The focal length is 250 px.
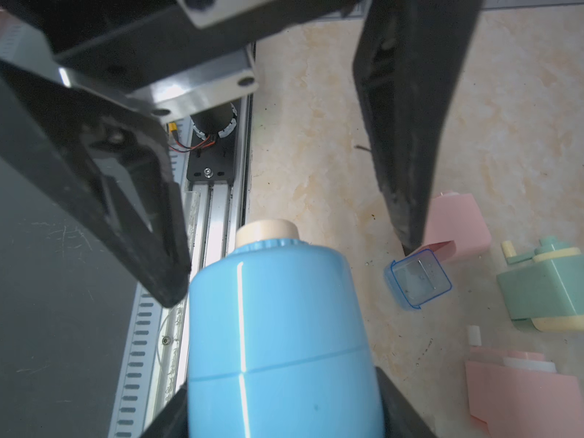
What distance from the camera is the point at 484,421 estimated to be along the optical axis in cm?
22.4

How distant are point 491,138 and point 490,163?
1.56 inches

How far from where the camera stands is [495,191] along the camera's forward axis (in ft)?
1.10

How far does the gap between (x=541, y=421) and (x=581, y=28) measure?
0.57 metres

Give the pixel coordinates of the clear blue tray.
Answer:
(418, 278)

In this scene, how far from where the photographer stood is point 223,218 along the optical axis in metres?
0.34

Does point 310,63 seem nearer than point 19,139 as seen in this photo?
No

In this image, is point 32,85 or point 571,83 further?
point 571,83

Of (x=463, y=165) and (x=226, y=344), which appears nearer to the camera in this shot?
(x=226, y=344)

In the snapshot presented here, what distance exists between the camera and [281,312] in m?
0.06

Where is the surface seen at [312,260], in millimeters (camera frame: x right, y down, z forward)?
(6, 11, 71)

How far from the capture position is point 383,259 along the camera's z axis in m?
0.31

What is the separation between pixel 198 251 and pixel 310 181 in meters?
0.18

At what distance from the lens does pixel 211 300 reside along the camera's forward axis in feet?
0.23

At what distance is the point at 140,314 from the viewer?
298mm

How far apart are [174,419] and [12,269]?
0.44 m

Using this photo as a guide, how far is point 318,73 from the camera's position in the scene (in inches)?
16.80

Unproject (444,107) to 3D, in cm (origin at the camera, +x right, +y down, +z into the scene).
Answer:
(3.8, -2.6, 6.3)
